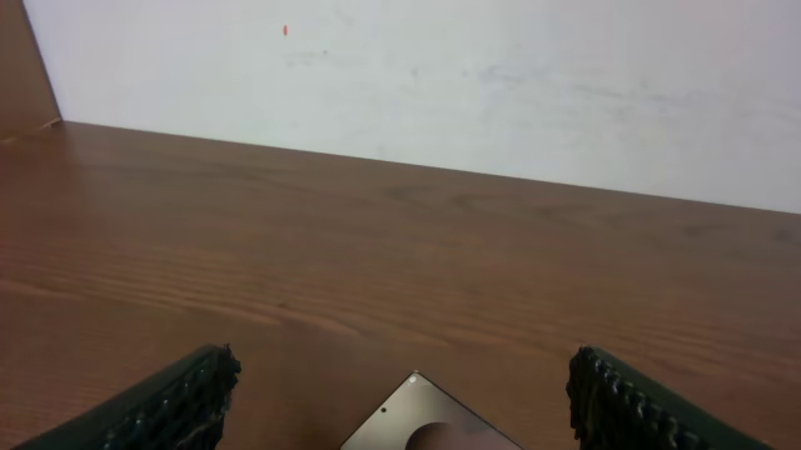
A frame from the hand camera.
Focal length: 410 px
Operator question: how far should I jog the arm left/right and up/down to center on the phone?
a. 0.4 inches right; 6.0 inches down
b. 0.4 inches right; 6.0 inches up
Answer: a
